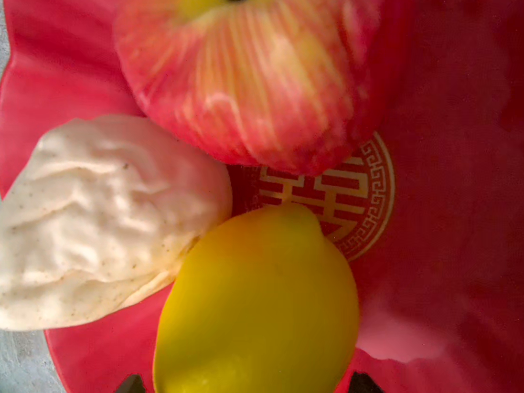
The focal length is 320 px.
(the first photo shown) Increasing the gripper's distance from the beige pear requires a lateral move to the right.
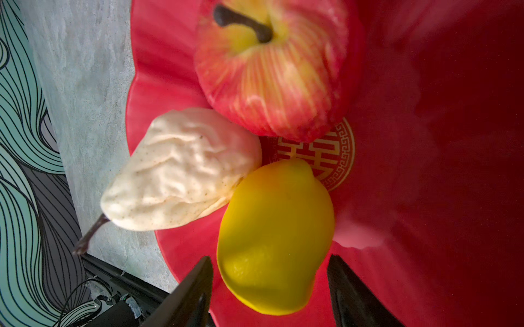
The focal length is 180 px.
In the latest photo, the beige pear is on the left.
